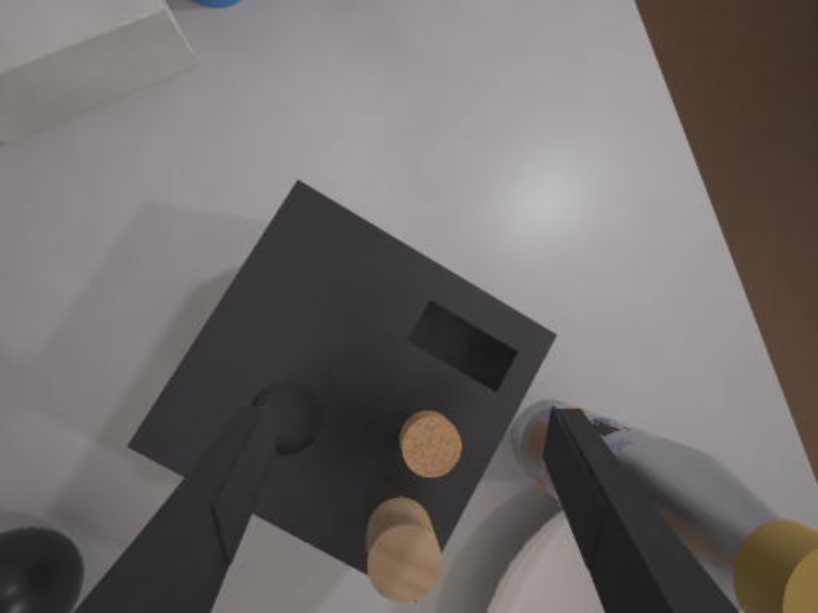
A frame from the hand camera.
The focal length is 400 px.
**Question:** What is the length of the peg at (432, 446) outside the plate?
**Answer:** Approximately 1.1 cm

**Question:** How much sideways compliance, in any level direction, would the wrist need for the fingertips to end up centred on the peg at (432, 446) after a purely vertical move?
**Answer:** Approximately 2.2 cm

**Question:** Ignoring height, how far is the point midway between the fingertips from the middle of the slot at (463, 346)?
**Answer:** Approximately 3.4 cm

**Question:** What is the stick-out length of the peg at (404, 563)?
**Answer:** Approximately 2.3 cm

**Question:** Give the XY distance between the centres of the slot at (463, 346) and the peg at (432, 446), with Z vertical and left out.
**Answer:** Approximately 4.0 cm

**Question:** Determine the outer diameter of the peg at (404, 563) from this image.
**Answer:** Approximately 2.5 cm

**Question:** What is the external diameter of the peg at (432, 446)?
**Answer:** Approximately 2.2 cm

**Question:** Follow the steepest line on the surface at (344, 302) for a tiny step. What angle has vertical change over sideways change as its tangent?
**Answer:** Approximately 0°

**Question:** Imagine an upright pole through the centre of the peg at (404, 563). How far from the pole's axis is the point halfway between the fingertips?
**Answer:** Approximately 5.2 cm

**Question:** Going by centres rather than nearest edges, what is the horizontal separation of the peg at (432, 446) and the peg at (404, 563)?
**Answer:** Approximately 3.6 cm

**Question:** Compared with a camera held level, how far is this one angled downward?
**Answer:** Approximately 83°

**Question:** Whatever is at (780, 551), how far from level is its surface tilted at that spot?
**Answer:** Approximately 90°

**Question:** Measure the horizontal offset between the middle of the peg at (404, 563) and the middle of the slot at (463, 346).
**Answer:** Approximately 7.6 cm

